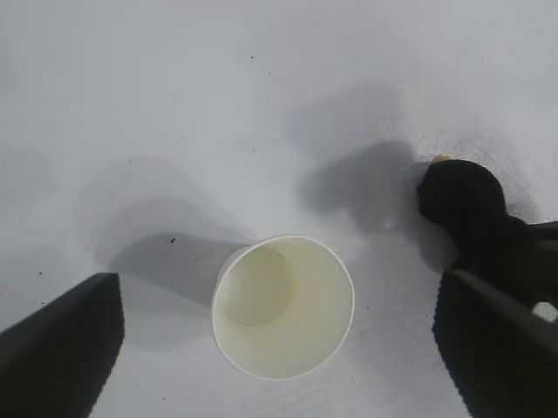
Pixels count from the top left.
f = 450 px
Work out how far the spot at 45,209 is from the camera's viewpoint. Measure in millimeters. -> 265 millimeters
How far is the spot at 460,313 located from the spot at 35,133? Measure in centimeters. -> 25.4 centimeters
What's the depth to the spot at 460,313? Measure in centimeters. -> 11.0 centimeters
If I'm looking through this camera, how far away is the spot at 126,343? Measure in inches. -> 10.7 inches
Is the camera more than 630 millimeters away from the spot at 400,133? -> no
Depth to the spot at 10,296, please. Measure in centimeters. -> 25.7 centimeters
